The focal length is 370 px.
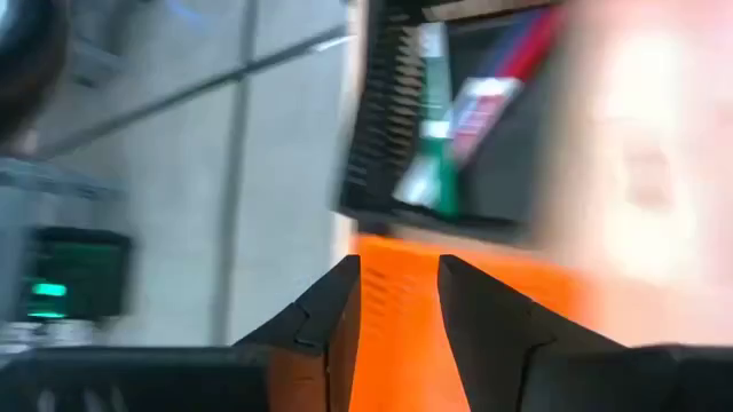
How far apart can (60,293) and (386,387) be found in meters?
2.550

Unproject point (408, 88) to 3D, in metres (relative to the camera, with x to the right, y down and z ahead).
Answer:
(0.026, -0.080, 0.247)

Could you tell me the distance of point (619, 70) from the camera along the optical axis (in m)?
0.191

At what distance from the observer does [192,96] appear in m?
2.211

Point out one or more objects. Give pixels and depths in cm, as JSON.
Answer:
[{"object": "black bin", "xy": [495, 172], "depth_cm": 21.7}, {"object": "orange bin", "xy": [395, 263], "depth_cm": 21.3}]

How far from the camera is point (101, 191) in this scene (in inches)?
106.59

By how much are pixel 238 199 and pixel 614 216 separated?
69.64 inches

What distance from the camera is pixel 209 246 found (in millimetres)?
1869

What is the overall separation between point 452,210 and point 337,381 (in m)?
0.162

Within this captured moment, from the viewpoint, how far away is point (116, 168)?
2689mm

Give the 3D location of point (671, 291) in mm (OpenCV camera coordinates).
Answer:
(136, 37, 165)

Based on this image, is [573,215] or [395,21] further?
[395,21]

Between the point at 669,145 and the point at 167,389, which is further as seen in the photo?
the point at 669,145

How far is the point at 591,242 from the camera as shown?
0.186 meters

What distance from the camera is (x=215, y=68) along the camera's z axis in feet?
6.930

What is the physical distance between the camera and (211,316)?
1.768 m

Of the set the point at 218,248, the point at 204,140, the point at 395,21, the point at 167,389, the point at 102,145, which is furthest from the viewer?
the point at 102,145

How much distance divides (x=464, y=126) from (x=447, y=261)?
5.76 inches
